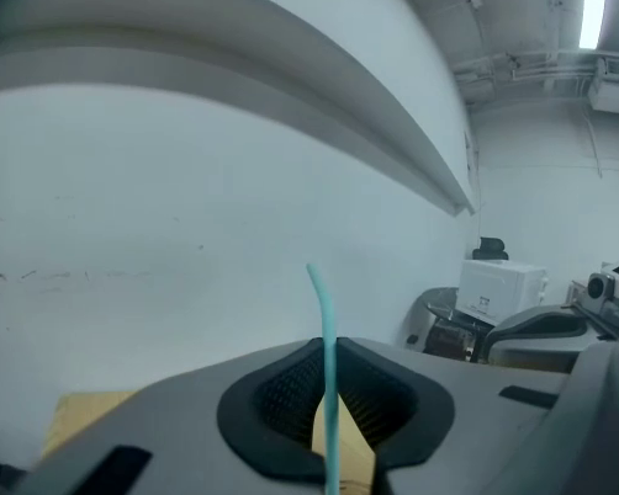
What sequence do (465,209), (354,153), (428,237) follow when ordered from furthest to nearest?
1. (465,209)
2. (428,237)
3. (354,153)

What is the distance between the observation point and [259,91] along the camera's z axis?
34.9cm

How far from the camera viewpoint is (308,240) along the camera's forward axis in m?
0.48

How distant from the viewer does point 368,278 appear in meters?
0.66

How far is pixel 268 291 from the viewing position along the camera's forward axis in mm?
422

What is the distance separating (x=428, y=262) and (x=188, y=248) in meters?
1.27

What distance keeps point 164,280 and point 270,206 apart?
0.26 metres

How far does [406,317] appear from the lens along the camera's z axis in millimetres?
952

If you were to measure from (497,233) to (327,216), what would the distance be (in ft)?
8.39

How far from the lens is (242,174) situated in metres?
0.36

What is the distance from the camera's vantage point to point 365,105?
0.47m

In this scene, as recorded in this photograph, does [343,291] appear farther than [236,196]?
Yes

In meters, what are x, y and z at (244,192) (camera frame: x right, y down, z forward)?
(-0.134, -0.113, 0.368)

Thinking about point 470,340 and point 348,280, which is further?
point 470,340

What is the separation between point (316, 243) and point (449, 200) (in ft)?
4.99

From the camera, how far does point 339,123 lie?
507mm

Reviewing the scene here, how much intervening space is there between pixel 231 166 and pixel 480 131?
3117mm

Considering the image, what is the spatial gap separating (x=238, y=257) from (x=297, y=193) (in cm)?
20.6

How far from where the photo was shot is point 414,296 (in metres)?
1.00

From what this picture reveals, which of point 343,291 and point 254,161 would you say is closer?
point 254,161

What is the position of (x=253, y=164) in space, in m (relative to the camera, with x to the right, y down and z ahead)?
(-0.120, -0.176, 0.372)

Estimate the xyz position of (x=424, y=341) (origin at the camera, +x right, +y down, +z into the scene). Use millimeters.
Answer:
(980, 813, 1317)

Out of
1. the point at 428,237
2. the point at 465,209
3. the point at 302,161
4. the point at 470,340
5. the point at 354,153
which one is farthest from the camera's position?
the point at 465,209
